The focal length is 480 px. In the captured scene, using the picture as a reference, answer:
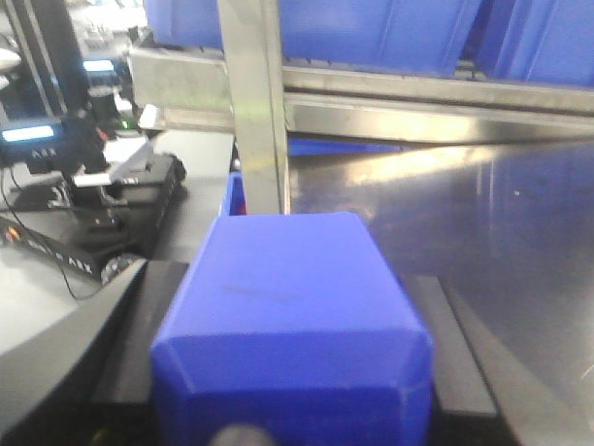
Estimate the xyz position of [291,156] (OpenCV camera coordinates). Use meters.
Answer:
(-0.007, -0.087, 0.622)

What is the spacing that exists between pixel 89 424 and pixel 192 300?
0.024m

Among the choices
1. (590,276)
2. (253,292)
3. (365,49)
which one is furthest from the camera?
(365,49)

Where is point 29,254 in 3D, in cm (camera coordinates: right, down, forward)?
(-87.7, 10.2, 155.9)

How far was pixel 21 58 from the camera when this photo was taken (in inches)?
48.49

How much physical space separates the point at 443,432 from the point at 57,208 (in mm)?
1629

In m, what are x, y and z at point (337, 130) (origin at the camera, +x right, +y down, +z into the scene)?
(0.051, -0.119, 0.609)

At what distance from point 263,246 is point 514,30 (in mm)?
651

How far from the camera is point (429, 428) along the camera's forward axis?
76mm

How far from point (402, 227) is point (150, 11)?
1.349 feet

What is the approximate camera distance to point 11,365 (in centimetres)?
7.2

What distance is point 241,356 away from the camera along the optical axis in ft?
0.233

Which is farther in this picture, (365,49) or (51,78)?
(51,78)

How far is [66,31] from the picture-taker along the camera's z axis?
4.157ft

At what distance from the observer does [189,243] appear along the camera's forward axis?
154.9 cm

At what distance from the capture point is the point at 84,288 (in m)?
1.438

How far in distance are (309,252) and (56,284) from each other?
1.539 m

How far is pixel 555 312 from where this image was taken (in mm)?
404

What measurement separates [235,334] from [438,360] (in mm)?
35

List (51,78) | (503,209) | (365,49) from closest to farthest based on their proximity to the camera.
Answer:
(503,209), (365,49), (51,78)

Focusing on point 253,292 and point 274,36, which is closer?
point 253,292

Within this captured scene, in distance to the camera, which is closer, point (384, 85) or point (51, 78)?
point (384, 85)

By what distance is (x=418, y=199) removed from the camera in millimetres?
536
